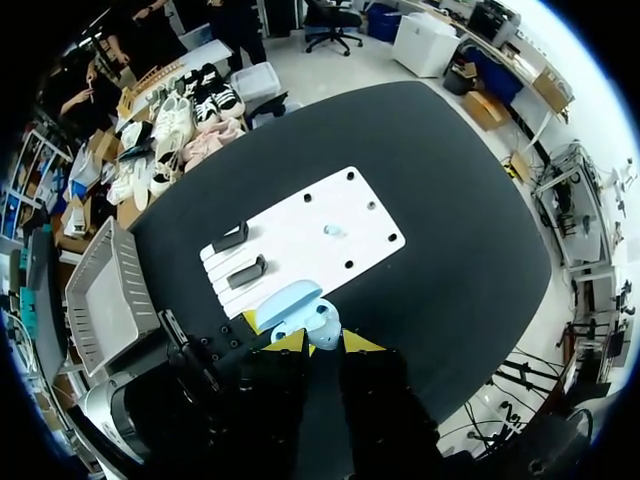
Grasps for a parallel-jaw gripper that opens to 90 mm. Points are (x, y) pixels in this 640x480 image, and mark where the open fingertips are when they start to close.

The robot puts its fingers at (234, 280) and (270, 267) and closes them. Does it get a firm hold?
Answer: No

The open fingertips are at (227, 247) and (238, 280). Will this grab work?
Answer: No

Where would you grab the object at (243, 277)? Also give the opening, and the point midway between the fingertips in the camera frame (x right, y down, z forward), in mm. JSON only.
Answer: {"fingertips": [[245, 262], [258, 287]], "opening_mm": 41, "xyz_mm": [-106, 35, 295]}

